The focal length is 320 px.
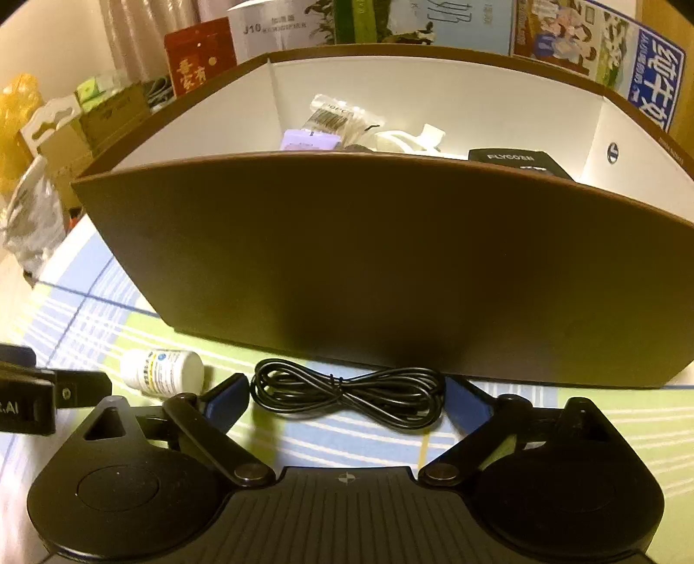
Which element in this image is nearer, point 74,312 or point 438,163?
point 438,163

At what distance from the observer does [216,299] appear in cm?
14.4

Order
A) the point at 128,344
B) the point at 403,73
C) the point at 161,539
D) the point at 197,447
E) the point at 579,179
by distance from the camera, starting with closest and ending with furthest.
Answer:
the point at 161,539 → the point at 197,447 → the point at 128,344 → the point at 403,73 → the point at 579,179

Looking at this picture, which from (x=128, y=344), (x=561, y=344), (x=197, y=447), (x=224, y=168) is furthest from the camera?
(x=128, y=344)

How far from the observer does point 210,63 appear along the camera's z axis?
326 millimetres

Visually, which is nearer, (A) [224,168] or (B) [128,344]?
(A) [224,168]

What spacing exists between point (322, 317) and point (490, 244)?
2.97 inches

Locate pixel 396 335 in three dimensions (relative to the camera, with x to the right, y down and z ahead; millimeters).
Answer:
(21, 15, 136)

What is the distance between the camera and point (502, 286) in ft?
0.324

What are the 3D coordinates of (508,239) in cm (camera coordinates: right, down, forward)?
(4.6, -1.7, 8.3)

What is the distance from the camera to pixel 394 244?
95 millimetres

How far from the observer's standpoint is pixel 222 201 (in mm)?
95

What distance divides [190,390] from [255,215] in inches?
4.28

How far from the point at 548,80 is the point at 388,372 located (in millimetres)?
291

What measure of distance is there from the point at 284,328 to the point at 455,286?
8.3cm

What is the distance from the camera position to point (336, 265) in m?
0.109

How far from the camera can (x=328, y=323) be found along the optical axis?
14.0 cm

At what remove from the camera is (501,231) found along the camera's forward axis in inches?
3.20

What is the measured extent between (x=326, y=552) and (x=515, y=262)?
90 millimetres

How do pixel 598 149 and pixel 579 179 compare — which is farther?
pixel 579 179

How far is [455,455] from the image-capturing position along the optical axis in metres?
0.062

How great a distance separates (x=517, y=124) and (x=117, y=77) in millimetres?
1349

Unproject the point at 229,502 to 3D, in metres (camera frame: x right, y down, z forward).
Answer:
(-0.021, 0.036, 0.047)
